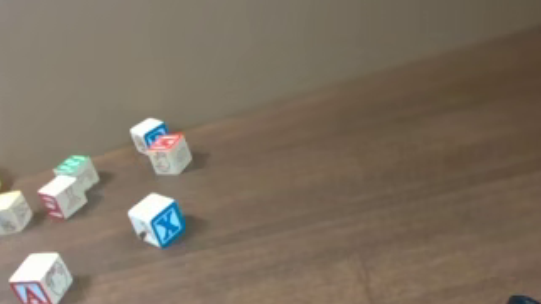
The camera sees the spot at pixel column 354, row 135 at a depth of 52.8cm.
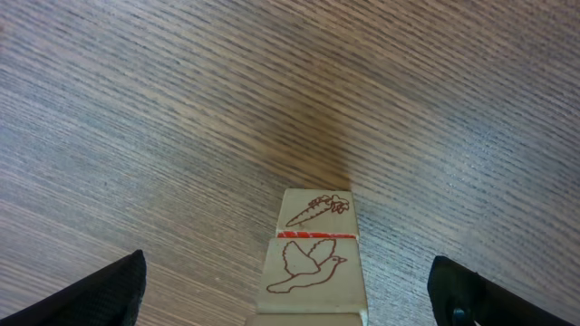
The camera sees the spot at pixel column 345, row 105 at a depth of 11.4cm.
